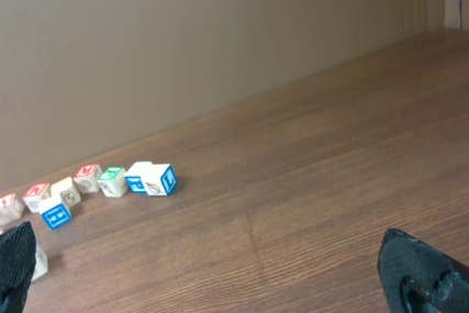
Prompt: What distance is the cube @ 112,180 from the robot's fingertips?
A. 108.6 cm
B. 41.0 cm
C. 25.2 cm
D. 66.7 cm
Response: B. 41.0 cm

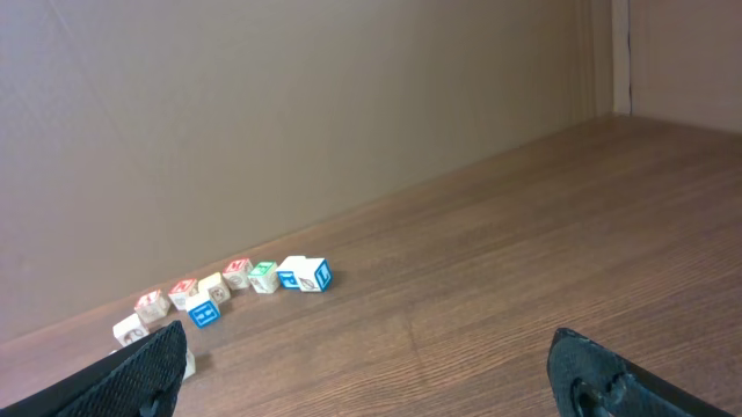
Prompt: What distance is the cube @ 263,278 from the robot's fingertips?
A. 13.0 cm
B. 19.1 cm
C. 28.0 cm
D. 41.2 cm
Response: D. 41.2 cm

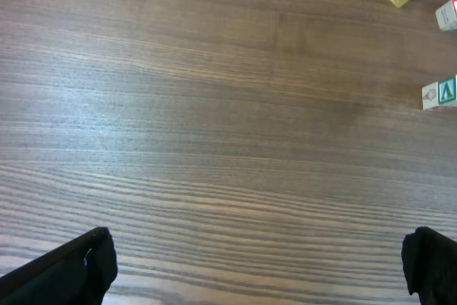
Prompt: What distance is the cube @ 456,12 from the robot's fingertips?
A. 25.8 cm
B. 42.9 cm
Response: B. 42.9 cm

